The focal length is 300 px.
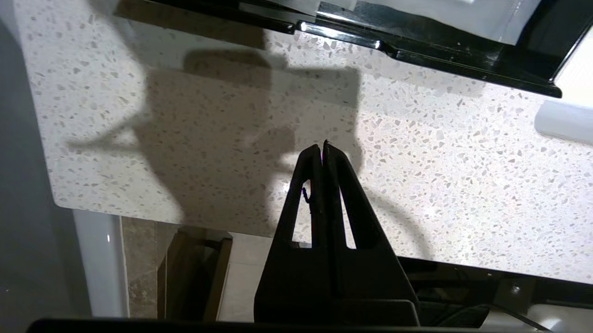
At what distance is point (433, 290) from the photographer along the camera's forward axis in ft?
1.122

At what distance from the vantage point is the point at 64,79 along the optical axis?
178mm

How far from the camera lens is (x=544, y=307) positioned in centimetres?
34.9

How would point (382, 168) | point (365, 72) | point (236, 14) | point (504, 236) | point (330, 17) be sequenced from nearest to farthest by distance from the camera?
point (236, 14)
point (330, 17)
point (365, 72)
point (382, 168)
point (504, 236)

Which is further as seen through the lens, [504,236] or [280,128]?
[504,236]

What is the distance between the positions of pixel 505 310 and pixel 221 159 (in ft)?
1.182

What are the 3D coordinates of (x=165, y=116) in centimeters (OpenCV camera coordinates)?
(-8.4, -3.5, 19.1)

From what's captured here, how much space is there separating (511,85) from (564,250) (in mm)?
216

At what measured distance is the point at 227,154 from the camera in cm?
20.6

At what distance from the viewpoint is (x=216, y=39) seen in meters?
0.169

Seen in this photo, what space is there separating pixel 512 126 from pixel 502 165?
0.030m

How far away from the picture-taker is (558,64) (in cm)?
13.5

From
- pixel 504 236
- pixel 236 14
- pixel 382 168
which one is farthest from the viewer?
pixel 504 236

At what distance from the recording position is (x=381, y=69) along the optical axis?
0.590 ft

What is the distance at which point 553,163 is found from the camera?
0.708 ft

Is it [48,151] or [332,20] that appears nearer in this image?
[332,20]

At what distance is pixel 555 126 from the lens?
0.201 metres

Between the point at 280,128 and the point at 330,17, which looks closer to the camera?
the point at 330,17

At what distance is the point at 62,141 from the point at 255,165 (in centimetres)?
12.7

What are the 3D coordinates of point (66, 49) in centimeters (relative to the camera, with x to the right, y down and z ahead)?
(-13.1, -7.0, 17.0)

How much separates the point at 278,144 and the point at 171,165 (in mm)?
77

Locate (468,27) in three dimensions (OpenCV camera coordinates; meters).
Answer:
(0.087, -0.073, 0.152)

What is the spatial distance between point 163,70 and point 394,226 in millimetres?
199
